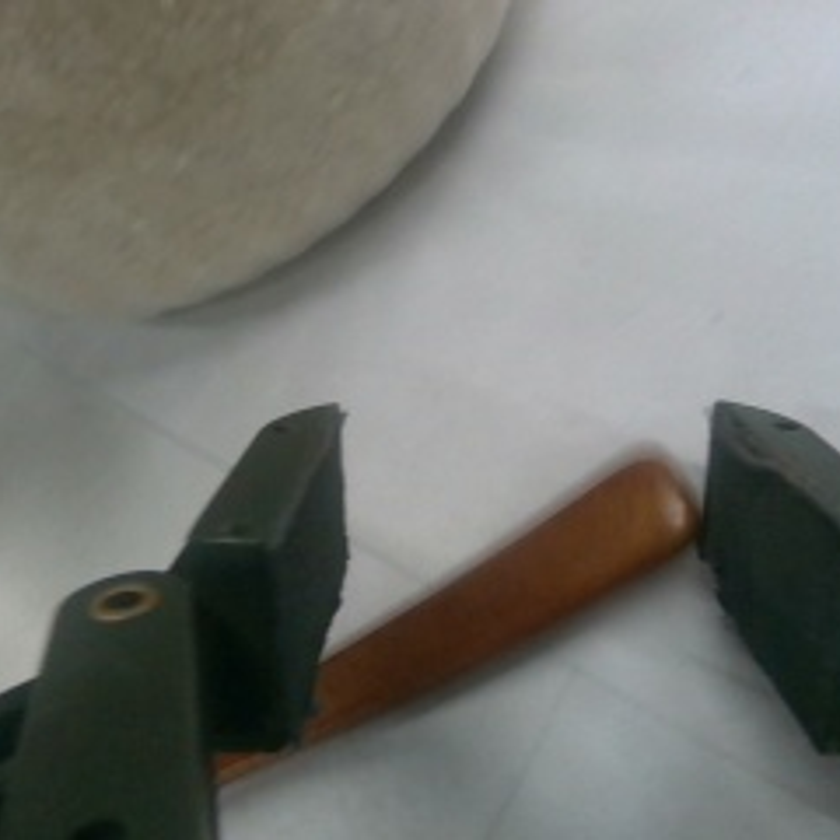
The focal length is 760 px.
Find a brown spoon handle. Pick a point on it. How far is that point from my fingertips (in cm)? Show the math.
Where the fingertips would meet: at (517, 463), depth ≈ 11.2 cm
Brown spoon handle: at (624, 526), depth ≈ 11.0 cm
Ahead = object depth - fingertip depth = 11.0 - 11.2 = -0.2 cm
Right of the fingertips ≈ 1.5 cm
Down from the fingertips ≈ 0.9 cm
Total distance = √(ahead² + right² + down²) = √((-0.2)² + 1.5² + 0.9²) = 1.8 cm
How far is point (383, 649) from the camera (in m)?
0.12
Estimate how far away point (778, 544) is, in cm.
7.6
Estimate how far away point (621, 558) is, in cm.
10.9
